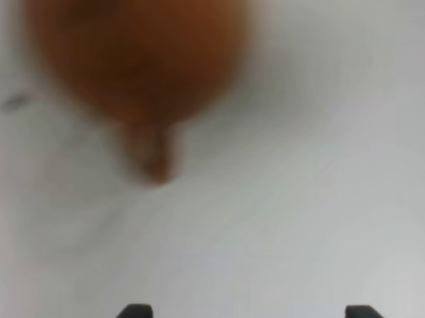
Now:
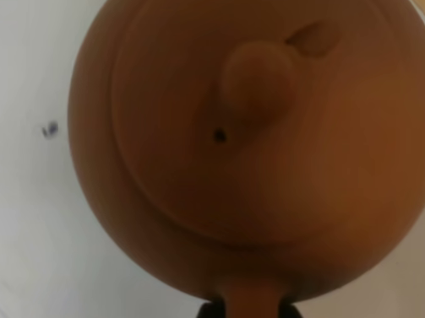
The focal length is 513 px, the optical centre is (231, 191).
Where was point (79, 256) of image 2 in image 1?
out of view
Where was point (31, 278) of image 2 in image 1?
out of view
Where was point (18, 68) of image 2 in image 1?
out of view
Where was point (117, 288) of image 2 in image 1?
out of view
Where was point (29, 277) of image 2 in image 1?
out of view
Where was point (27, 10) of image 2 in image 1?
out of view
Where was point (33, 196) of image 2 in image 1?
out of view
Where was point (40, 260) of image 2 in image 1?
out of view
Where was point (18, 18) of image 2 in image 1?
out of view
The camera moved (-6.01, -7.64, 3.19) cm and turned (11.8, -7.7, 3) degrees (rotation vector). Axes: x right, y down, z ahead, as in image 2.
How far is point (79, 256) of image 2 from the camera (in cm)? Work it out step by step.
In image 1: out of view, so can't triangulate
Depth ≈ 28.0 cm
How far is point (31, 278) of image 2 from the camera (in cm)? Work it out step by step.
In image 1: out of view, so can't triangulate
Depth ≈ 28.7 cm
